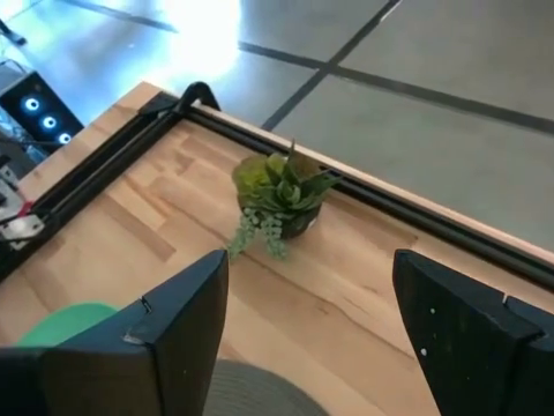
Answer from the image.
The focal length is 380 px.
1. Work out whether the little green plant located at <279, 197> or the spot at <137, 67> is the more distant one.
The spot at <137, 67> is the more distant one.
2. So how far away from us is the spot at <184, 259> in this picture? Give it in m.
Roughly 0.488 m from the viewpoint.
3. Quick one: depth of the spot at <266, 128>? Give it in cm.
Close to 191.7 cm.
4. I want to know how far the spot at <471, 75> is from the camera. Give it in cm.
I'd say 177.7 cm.
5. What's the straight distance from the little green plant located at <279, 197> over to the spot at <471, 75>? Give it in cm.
Roughly 178.7 cm.
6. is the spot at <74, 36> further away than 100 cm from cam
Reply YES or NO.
YES.
